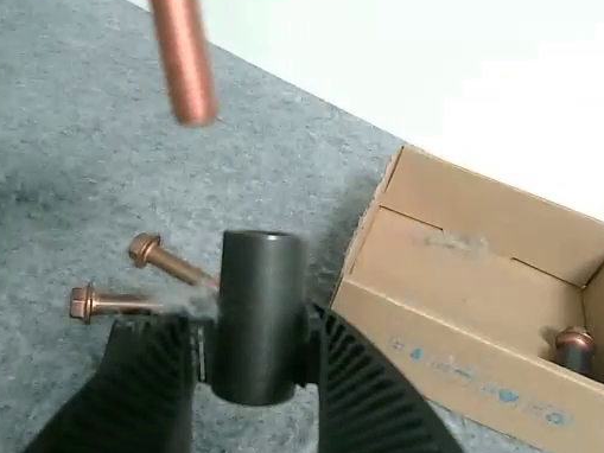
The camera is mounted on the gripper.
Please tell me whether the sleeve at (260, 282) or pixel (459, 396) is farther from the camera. Comparing how far the sleeve at (260, 282) and pixel (459, 396) are from the camera, the farther is pixel (459, 396).
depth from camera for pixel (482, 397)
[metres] The depth of pixel (482, 397) is 0.260 metres.
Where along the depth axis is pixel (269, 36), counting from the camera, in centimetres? Looking through the camera, pixel (269, 36) is about 53.4 centimetres away.
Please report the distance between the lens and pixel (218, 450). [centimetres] Pixel (218, 450) lies at roughly 22.4 centimetres from the camera.
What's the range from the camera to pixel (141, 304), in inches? Measured from the camera, pixel (141, 304) is 10.3 inches away.
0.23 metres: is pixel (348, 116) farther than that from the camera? yes
